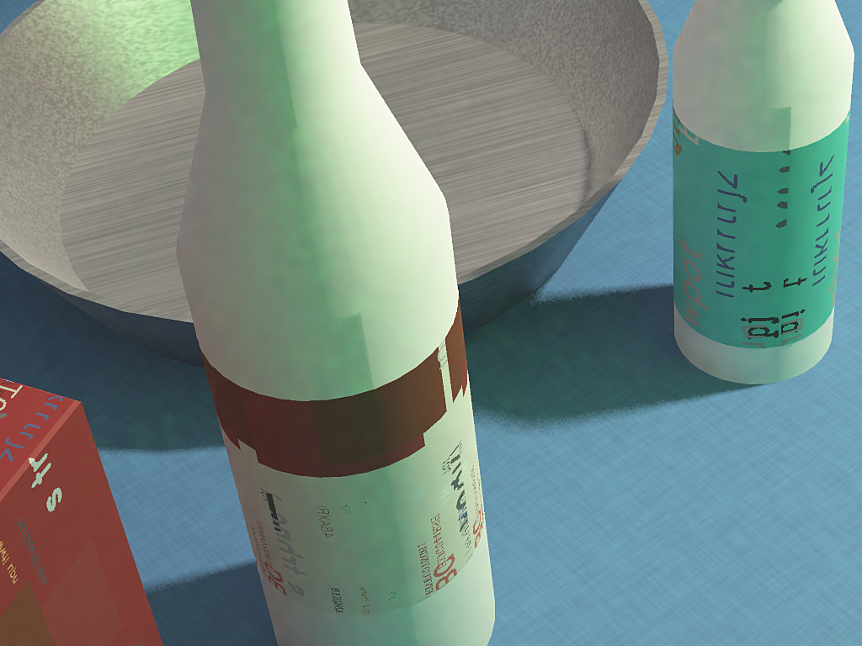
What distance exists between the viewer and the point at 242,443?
40.1 cm

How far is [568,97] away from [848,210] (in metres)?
0.112

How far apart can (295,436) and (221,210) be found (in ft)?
0.187

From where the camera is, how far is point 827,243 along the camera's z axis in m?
0.499

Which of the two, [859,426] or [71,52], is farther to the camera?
[71,52]

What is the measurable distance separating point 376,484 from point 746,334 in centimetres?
15.9

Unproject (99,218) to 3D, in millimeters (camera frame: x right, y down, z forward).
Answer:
(-115, -36, 610)

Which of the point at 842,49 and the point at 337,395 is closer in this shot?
the point at 337,395

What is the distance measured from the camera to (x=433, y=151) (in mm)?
619

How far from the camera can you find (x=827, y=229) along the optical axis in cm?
49.5

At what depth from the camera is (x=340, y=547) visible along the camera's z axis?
1.351 feet

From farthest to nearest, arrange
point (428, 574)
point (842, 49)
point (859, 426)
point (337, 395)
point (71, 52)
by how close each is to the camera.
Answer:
point (71, 52) > point (859, 426) > point (842, 49) > point (428, 574) > point (337, 395)

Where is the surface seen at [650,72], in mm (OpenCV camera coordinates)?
(72, -82, 580)

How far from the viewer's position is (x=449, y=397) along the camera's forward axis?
40.0cm

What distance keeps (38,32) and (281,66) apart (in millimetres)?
325

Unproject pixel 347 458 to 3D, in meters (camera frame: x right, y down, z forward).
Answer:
(-0.019, 0.030, 0.391)

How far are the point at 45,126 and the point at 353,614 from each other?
271mm

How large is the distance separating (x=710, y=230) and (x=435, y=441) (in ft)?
0.430

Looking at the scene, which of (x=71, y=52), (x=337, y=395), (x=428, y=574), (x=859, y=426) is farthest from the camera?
(x=71, y=52)

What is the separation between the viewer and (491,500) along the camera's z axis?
505mm

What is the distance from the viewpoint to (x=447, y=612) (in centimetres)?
44.1

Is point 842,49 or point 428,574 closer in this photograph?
point 428,574

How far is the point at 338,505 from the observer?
40.2cm
